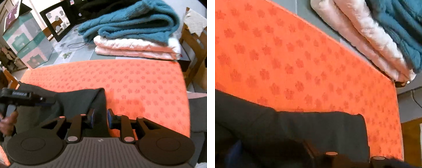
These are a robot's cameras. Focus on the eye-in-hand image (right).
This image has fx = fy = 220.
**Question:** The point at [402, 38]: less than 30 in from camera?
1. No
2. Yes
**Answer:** 2

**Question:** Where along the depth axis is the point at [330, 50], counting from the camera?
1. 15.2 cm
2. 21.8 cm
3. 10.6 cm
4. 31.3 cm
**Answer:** 4

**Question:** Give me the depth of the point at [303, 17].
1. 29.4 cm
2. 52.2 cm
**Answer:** 1

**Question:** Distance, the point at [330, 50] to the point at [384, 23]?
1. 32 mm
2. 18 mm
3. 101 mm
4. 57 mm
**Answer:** 3

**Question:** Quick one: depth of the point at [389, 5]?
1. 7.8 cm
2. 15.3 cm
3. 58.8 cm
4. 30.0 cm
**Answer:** 4

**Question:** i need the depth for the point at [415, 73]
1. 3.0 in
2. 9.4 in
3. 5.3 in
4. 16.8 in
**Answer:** 4

